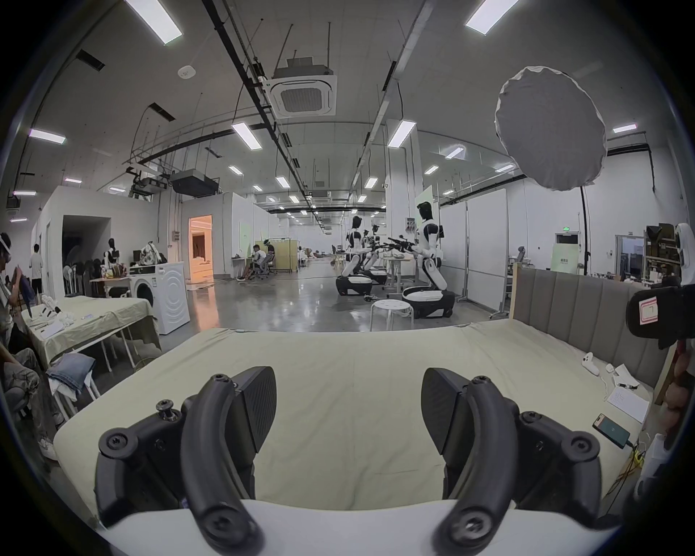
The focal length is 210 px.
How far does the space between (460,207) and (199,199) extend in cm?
816.8

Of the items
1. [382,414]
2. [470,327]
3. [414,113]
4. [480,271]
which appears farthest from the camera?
[414,113]

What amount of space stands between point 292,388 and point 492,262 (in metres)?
3.13

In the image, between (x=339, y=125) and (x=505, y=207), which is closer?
(x=505, y=207)

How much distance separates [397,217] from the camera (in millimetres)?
6082

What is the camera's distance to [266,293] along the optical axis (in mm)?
4491

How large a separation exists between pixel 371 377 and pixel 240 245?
7.62 metres

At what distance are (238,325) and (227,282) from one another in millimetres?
4273

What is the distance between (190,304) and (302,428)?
4.18 metres

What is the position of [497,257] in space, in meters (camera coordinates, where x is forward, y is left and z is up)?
(2.459, -2.160, 0.312)

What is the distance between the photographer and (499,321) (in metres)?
1.09

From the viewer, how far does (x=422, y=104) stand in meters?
4.24

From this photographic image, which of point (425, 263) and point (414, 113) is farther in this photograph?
point (414, 113)

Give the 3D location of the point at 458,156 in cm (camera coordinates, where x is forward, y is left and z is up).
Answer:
(653.8, -443.4, 492.4)

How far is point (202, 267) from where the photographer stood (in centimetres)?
655.2

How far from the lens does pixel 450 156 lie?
655.4 centimetres

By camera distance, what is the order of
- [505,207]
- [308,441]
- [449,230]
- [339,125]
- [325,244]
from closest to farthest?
[308,441] < [505,207] < [449,230] < [339,125] < [325,244]

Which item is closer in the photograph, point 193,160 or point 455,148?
point 193,160

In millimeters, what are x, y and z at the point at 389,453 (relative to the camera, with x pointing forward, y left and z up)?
(338, -91, -381)

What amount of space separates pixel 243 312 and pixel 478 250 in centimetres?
396.2

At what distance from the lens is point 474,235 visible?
9.869ft

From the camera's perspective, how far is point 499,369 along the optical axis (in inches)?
23.30

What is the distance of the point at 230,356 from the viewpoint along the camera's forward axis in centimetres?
76.2
